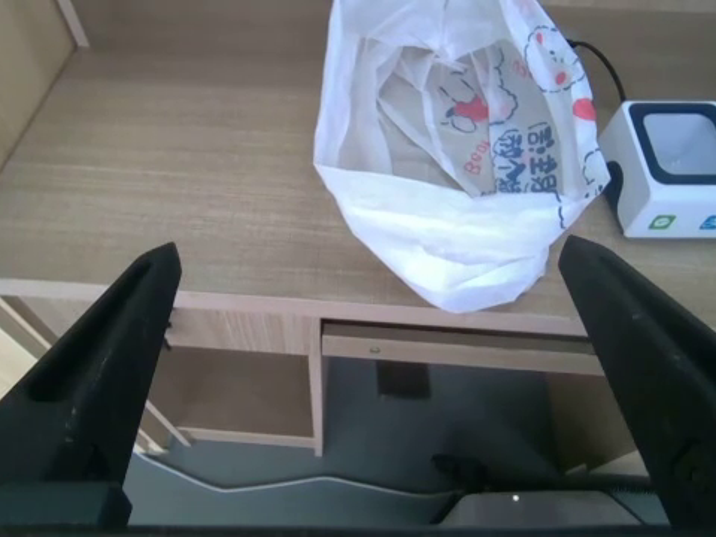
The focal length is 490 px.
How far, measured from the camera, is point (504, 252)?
37.3 cm

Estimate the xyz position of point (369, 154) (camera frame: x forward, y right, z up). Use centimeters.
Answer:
(46.0, 1.0, 10.6)

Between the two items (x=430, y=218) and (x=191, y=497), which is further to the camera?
(x=191, y=497)

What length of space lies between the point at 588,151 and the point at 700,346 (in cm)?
36.9

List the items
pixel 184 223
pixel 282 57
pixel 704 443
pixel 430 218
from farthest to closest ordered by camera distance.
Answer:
pixel 282 57
pixel 184 223
pixel 430 218
pixel 704 443

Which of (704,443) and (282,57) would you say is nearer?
(704,443)

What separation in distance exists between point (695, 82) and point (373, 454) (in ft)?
2.632

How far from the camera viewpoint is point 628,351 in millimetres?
102

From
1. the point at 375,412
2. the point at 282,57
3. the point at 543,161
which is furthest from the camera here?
the point at 375,412

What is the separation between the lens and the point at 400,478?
0.978 meters

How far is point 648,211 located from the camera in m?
0.424

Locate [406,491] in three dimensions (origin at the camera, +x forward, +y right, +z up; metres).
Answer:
(0.964, 0.095, -0.439)

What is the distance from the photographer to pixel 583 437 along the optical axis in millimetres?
929

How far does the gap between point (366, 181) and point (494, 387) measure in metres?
0.874

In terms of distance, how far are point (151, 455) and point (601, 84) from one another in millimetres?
988

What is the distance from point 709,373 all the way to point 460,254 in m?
0.276

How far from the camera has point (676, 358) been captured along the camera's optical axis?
0.089 m

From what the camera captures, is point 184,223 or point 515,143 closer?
point 184,223

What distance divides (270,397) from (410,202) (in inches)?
26.55

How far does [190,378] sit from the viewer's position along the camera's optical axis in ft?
3.033

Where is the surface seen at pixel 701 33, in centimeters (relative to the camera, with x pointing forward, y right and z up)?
(67.3, 44.6, 30.6)

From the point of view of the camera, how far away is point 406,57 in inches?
21.68

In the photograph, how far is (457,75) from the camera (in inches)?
21.90
